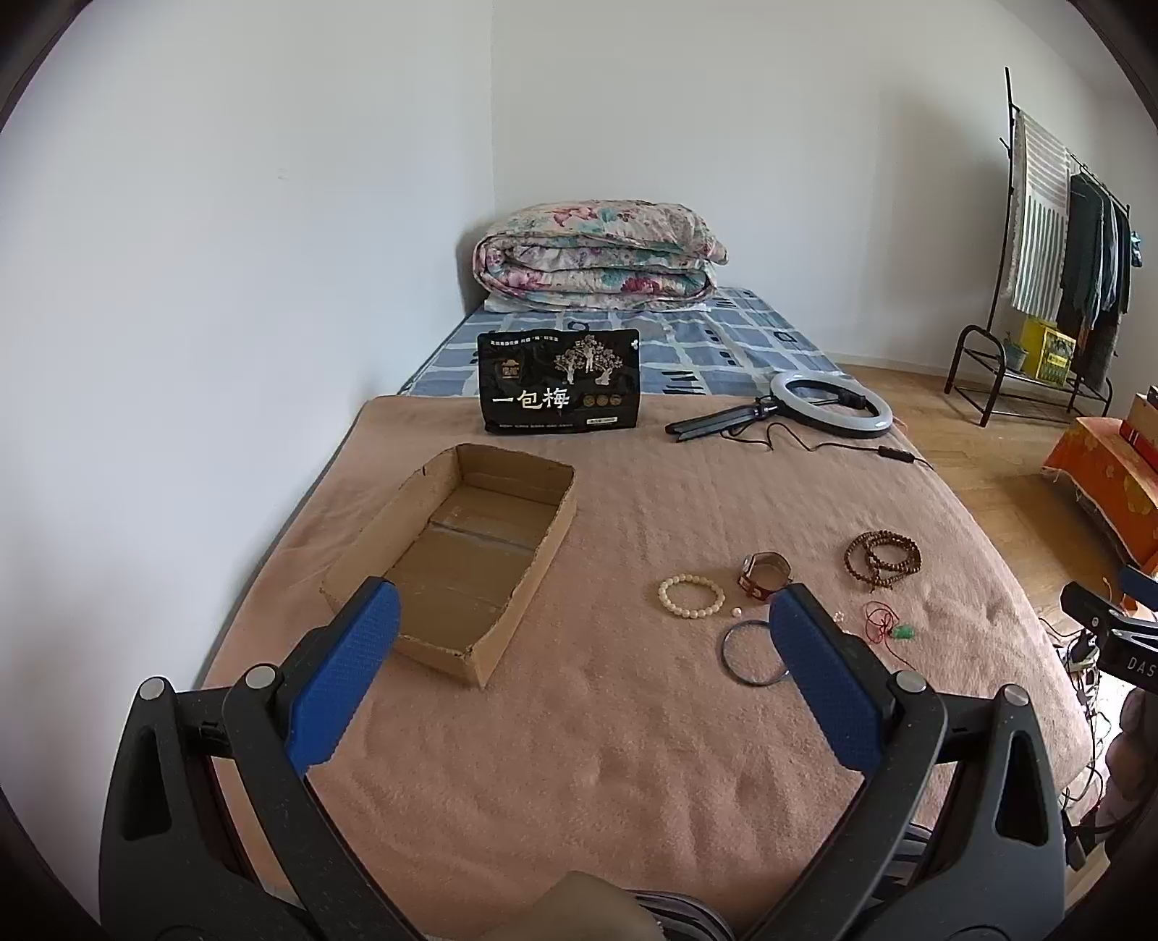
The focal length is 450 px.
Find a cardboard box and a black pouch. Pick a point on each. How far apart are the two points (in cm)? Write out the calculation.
Cardboard box: at (468, 537), depth ≈ 47.4 cm
Black pouch: at (541, 380), depth ≈ 63.2 cm
Difference across the image ≈ 20.9 cm
Depth difference = 63.2 - 47.4 = 15.8 cm
Straight-line distance = √(difference across the image² + depth difference²) = √(20.9² + 15.8²) = 26.2 cm
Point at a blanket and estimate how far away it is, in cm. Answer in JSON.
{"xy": [624, 252], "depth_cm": 117.6}
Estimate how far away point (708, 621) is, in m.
0.385
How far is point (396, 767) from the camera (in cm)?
26.3
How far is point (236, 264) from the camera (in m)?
0.364
